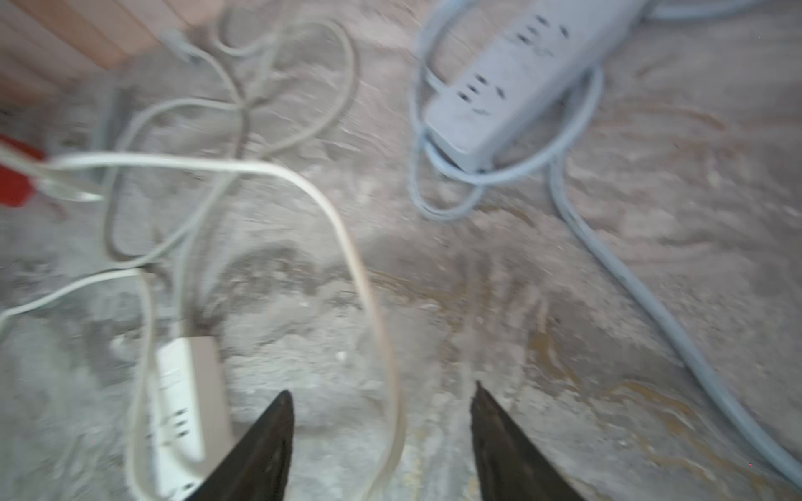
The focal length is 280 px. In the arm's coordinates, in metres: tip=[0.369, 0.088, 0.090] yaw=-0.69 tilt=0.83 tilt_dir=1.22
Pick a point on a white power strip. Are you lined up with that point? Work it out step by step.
White power strip: pixel (190, 426)
Going straight down, the gripper lands at: (432, 379)
Gap right in the picture ≈ -0.159 m
Gap up in the picture ≈ -0.033 m
Picture right, in the arm's axes = (cos(yaw), sin(yaw)) = (cos(-0.69), sin(-0.69)) = (0.771, -0.637)
Picture up, in the arm's axes = (-sin(yaw), cos(yaw)) = (0.637, 0.771)
Move = gap right * picture right + gap up * picture up = -0.159 * (0.771, -0.637) + (-0.033) * (0.637, 0.771) = (-0.144, 0.076) m
Goal = tip + move = (0.369, 0.088) + (-0.144, 0.076) = (0.225, 0.164) m
Length of the move = sqrt((-0.144)^2 + 0.076^2) = 0.163 m
Lined up (within 0.02 m)? 0.163 >= 0.02, so no
